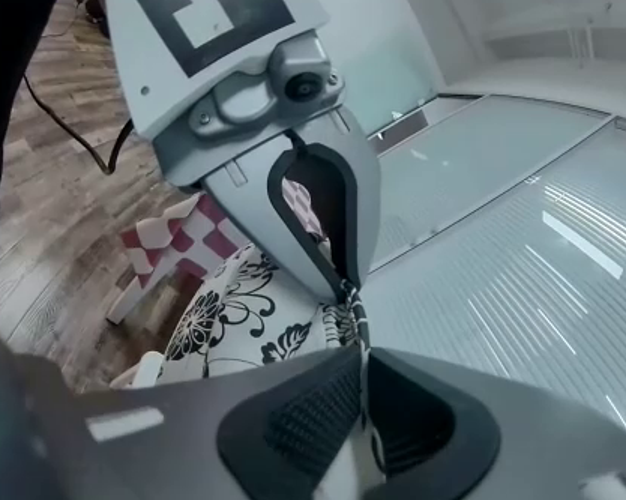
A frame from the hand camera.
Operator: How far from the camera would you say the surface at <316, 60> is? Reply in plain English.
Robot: It's roughly 8.1 centimetres from the lens.
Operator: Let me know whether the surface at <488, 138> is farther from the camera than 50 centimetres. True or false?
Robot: true
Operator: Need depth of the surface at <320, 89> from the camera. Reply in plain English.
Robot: The depth is 9.1 centimetres.
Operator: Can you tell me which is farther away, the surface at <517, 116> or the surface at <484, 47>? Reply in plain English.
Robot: The surface at <484, 47> is further away.
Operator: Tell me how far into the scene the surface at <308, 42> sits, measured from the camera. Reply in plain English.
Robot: About 7.9 centimetres.
